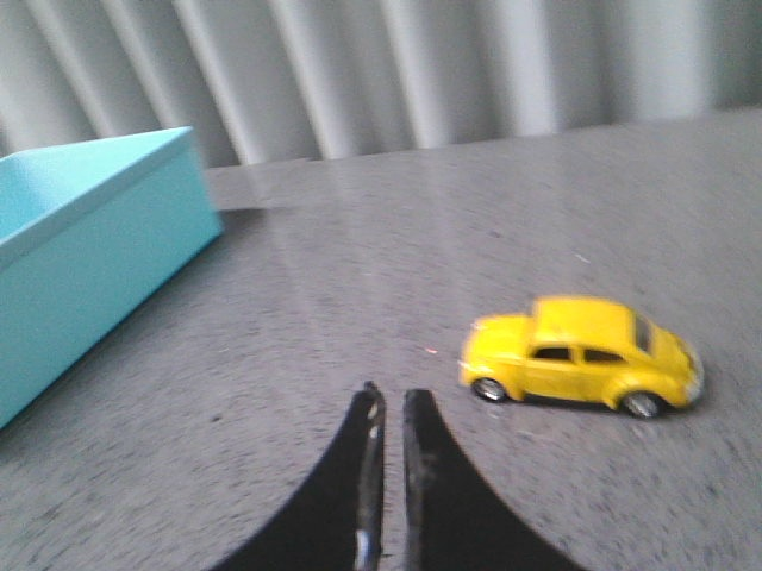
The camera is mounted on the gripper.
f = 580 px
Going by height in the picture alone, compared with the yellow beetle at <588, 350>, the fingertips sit lower.
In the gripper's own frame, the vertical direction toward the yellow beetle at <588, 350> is down.
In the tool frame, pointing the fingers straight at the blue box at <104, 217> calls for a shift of 20.5cm to the left and 4.4cm down.
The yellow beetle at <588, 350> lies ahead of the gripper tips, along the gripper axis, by 13.5cm.
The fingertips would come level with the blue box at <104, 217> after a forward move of 32.8cm.
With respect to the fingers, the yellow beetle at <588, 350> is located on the right.
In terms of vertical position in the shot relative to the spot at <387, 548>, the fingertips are further up.
